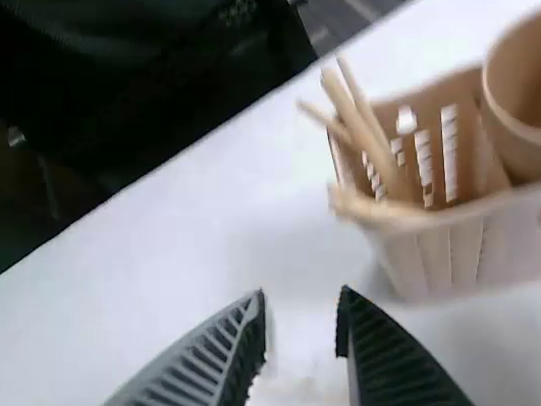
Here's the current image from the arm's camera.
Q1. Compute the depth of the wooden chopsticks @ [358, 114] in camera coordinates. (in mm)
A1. around 237 millimetres

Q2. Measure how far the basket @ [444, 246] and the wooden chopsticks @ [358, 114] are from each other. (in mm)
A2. around 82 millimetres

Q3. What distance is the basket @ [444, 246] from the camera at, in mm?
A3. around 235 millimetres

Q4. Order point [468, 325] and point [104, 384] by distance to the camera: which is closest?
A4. point [468, 325]

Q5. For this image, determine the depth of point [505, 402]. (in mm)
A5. around 291 millimetres

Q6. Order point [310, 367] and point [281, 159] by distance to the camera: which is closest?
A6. point [310, 367]

